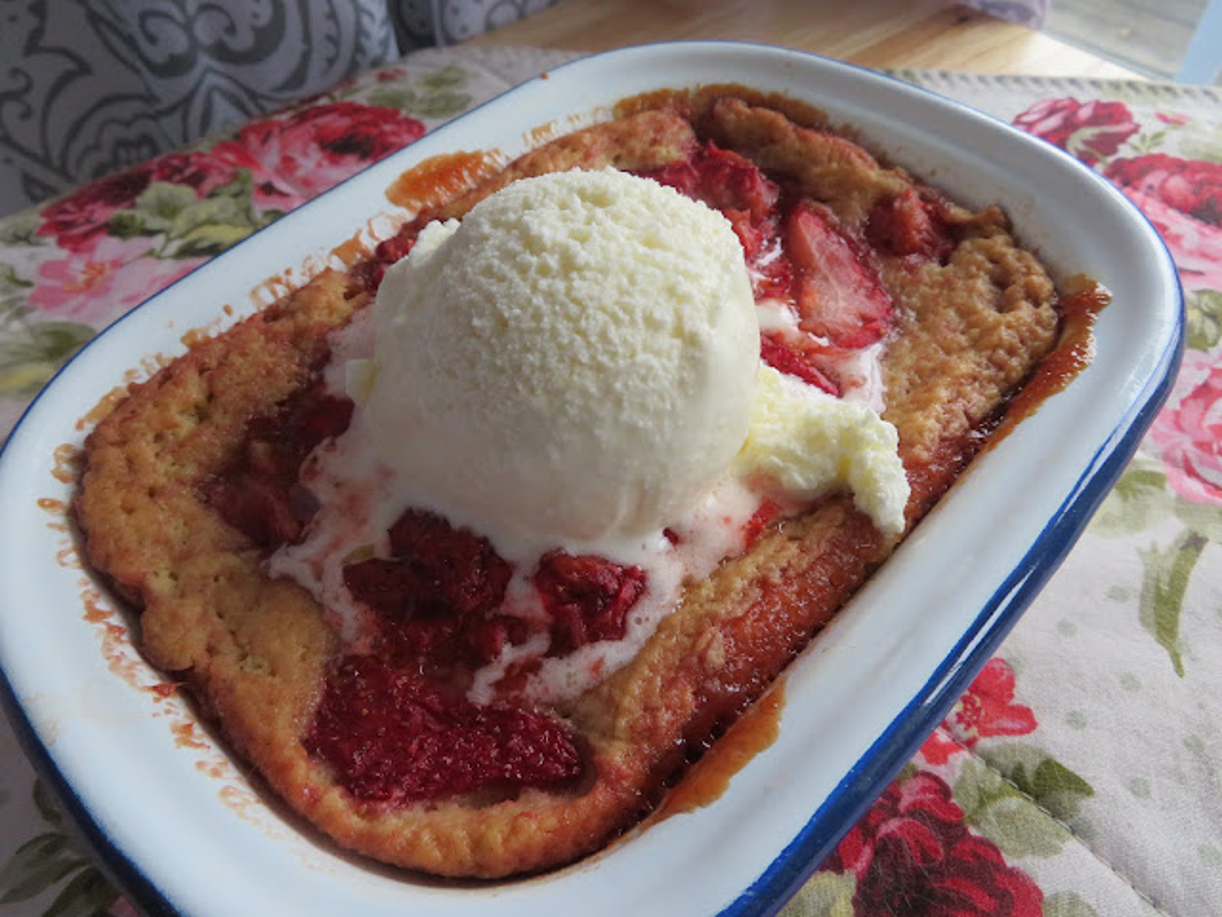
Tell me the distance between the camera and the scoop of vanilla ice cream near 566,358.
Options: 11.5 cm | 19.9 cm | 6.7 cm
19.9 cm
Work out how far the dessert in dish near 556,470 is from the scoop of vanilla ice cream near 566,358.
1.5 cm.
How much is the distance from the golden baked crust near 686,652 to the spot at 716,671?
0.5 cm.
